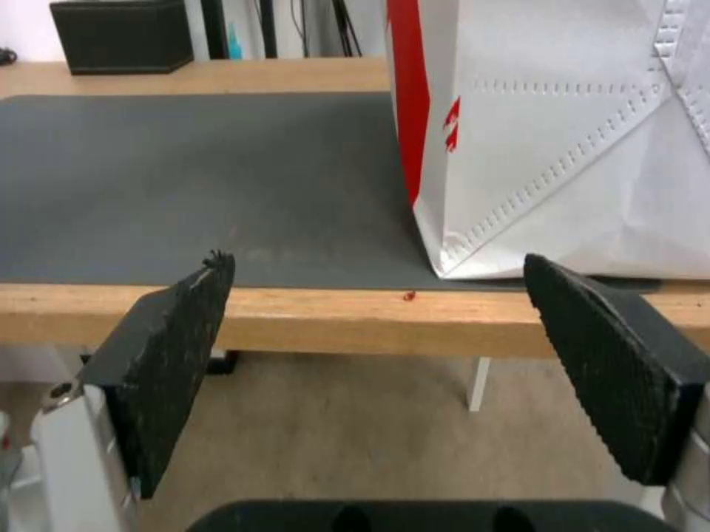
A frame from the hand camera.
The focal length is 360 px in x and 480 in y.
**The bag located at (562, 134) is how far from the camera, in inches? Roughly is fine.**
~7 in

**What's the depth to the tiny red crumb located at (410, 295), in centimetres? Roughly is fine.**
~23 cm

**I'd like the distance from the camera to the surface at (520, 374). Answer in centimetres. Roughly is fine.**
~126 cm

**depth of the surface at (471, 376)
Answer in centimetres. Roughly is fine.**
~119 cm

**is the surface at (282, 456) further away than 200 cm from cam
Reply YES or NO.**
NO

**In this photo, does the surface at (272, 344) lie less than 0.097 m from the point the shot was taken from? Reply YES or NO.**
NO

